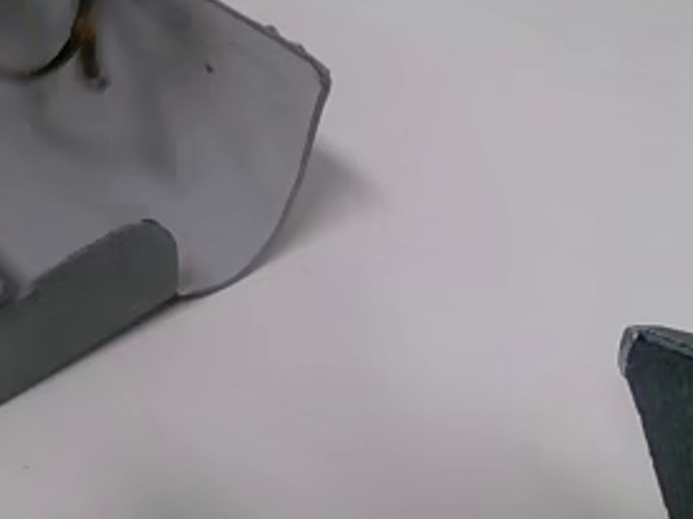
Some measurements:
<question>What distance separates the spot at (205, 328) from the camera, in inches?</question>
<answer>8.8 inches.</answer>
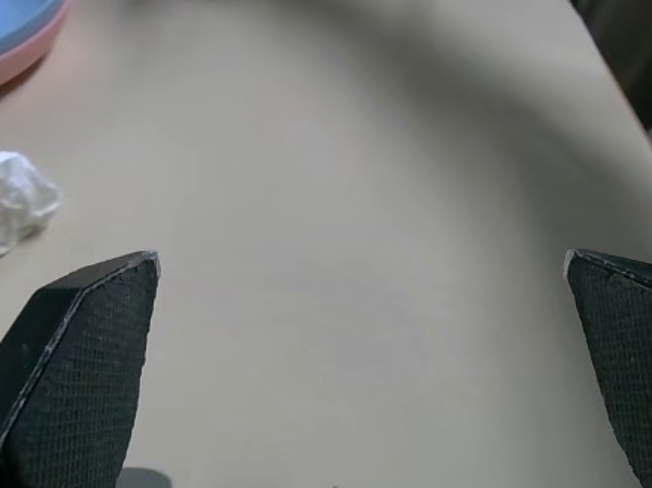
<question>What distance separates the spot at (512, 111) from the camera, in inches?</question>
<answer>12.2 inches.</answer>
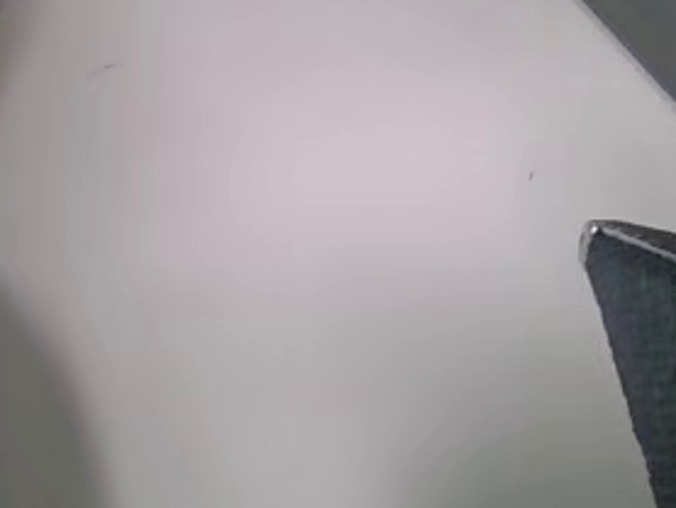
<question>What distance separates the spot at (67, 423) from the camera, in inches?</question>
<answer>4.1 inches.</answer>
